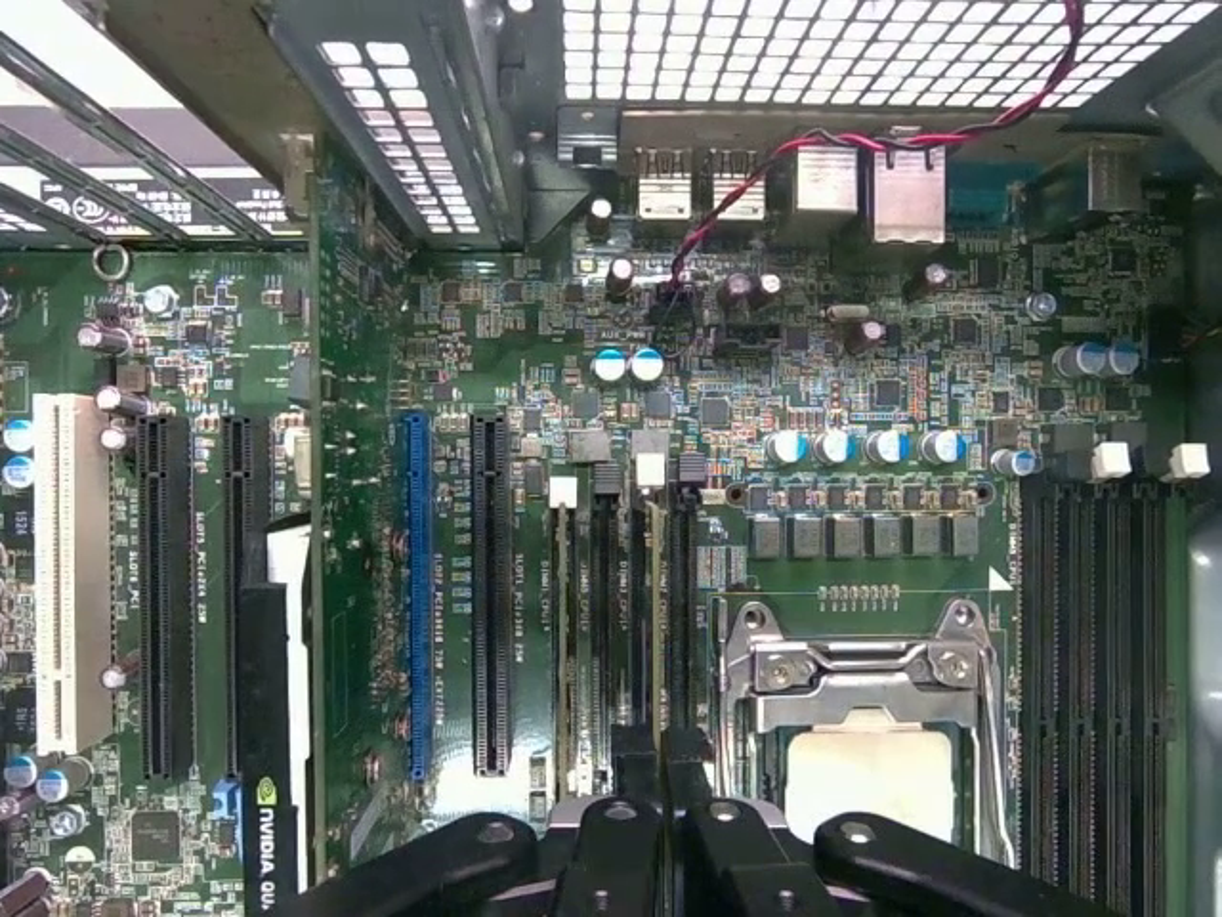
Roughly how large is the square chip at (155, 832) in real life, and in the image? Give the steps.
True size ≈ 1.3 cm
Edge pixels: (155, 812), (155, 862)
Size in the image = 862 − 812 = 50 px
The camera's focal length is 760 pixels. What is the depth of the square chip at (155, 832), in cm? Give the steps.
Depth = focal length × true size ÷ size in the image = 760 × 1.3 ÷ 50 = 19.8 cm
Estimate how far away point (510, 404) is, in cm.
19.5
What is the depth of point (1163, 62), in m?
0.14
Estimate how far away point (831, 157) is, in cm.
17.0
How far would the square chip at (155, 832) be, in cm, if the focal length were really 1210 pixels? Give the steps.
Depth = focal length × true size ÷ size in the image = 1210 × 1.3 ÷ 50 = 31.5 cm
